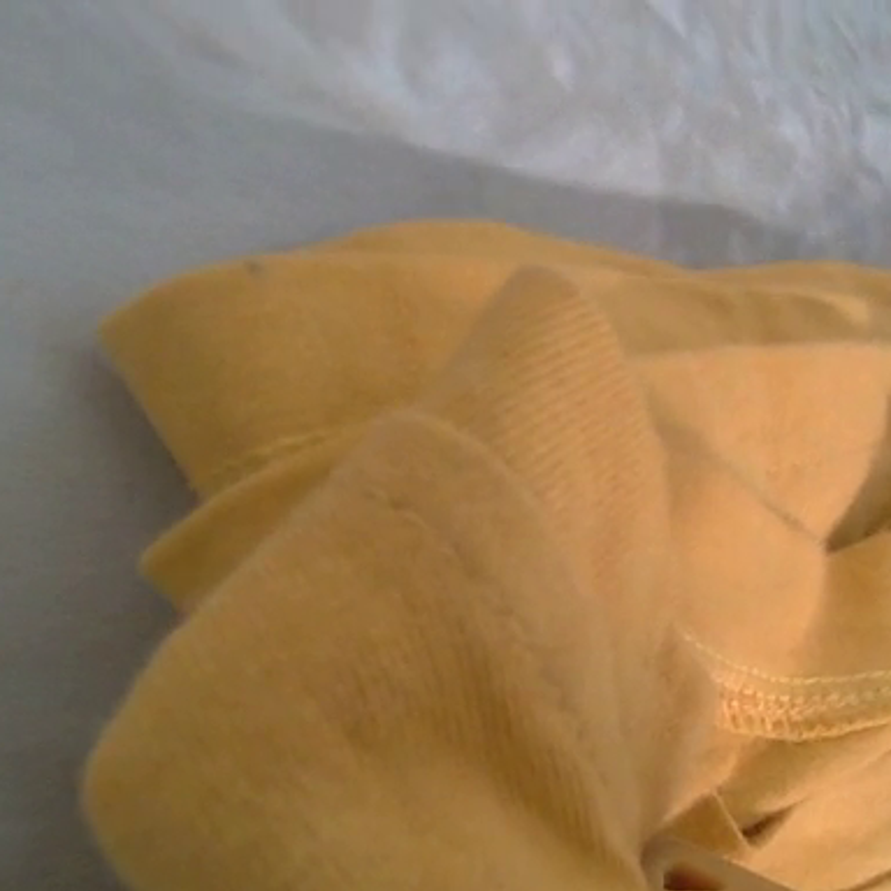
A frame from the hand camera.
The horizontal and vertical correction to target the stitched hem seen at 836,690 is 0.032 meters right and 0.008 meters up.
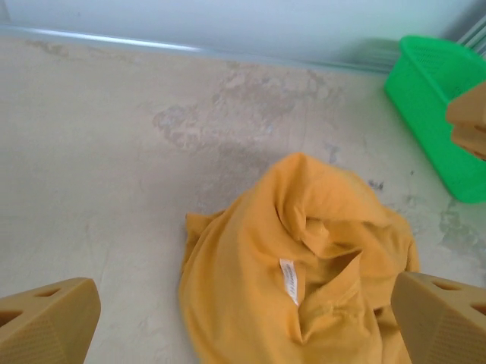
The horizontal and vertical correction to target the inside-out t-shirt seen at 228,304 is 0.012 meters left and 0.147 meters down.
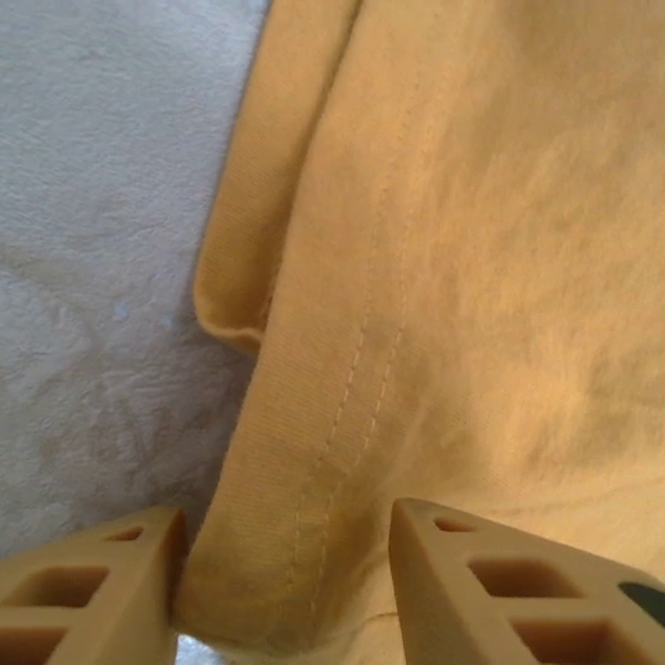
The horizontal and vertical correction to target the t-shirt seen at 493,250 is 0.042 meters right and 0.039 meters up.
